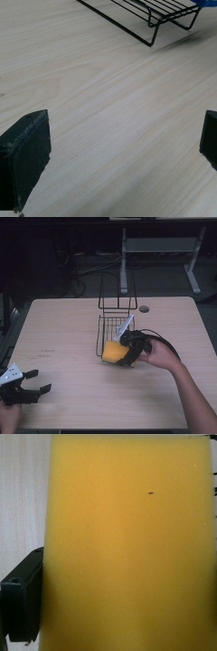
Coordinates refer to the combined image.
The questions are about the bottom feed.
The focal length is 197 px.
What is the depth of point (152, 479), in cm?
7.7
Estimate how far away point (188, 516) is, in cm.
7.6
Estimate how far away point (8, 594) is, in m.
0.07
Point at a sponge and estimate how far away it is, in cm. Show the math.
Pixel: (130, 546)
Endpoints: (45, 542), (215, 542)
Size in the image = 215 - 45 = 170 px
Real size: about 6.7 cm
Distance from the camera = focal length * real size / size in the image = 197 * 6.7 / 170 = 7.8 cm
